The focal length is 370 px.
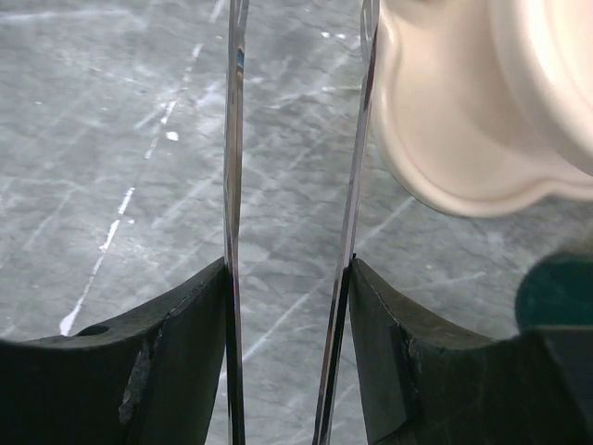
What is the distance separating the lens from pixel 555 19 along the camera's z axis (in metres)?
0.120

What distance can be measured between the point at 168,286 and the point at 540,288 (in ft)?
0.867

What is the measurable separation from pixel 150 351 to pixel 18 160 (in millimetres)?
219

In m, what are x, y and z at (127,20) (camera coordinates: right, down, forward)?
(-0.109, -0.123, 0.223)

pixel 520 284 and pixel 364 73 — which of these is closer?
pixel 364 73

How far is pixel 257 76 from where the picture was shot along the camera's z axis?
0.782ft

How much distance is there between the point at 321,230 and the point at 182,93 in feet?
0.422

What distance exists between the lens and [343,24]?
24.4 cm

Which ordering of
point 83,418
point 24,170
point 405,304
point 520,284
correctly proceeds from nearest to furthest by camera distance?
point 83,418, point 405,304, point 24,170, point 520,284

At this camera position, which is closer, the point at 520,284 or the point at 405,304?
the point at 405,304

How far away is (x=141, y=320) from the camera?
3.26 inches

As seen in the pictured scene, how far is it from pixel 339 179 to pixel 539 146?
0.507 ft

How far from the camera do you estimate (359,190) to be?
0.840ft

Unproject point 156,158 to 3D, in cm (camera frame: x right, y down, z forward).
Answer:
(-9.5, -3.9, 23.3)

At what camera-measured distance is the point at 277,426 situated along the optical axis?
264 millimetres

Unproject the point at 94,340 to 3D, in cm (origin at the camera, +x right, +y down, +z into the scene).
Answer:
(-3.7, 2.2, 6.5)

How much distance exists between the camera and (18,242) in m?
0.225

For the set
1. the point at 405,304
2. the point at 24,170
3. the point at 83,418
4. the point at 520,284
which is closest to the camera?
the point at 83,418

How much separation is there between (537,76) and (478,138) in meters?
0.148

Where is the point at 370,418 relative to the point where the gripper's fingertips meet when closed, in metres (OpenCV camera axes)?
(0.023, 0.036, -0.051)

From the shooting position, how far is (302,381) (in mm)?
263

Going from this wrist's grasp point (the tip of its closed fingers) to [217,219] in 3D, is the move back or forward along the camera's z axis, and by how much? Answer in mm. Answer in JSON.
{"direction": "forward", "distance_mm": 94}

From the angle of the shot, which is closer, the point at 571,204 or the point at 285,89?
the point at 285,89

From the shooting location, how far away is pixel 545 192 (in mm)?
264

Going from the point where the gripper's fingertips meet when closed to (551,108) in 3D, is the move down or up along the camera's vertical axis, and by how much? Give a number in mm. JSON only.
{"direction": "up", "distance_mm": 57}

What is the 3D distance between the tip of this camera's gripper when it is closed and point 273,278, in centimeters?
10.7

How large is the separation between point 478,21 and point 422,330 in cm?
25.8
